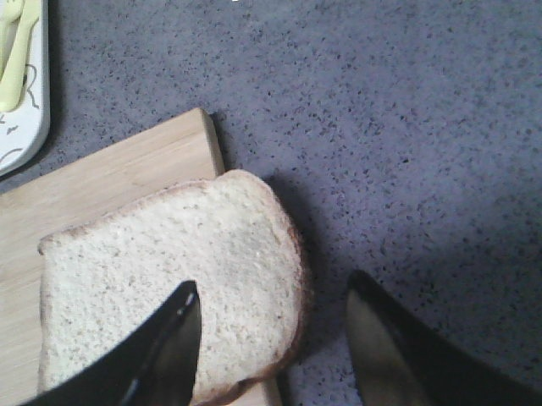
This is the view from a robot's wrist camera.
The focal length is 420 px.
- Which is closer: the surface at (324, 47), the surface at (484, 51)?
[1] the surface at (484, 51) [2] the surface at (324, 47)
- 1
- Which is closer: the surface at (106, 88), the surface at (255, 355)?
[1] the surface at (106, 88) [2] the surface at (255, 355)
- 2
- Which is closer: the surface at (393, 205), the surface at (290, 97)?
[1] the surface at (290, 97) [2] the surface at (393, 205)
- 2
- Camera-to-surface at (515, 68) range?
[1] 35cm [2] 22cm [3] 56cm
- 2
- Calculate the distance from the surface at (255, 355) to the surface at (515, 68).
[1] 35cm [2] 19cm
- 2
